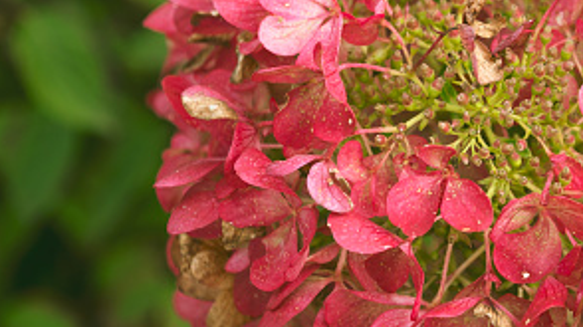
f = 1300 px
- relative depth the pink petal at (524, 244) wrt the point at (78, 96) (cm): -23.1
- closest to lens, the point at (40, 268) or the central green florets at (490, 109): central green florets at (490, 109)
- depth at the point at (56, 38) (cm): 51.6
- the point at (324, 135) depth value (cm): 27.7
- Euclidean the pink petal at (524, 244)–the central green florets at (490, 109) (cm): 3.1
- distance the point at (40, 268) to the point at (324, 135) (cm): 38.3
